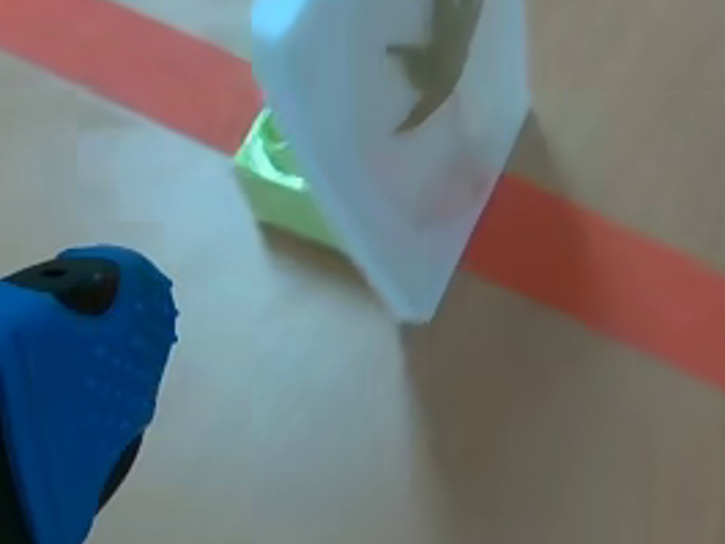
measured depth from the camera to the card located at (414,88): 13.1 centimeters
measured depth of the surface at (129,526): 17.0 centimeters
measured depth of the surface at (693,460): 16.5 centimeters
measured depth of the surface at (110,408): 10.8 centimeters
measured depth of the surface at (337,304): 18.1 centimeters
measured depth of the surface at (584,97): 19.3 centimeters
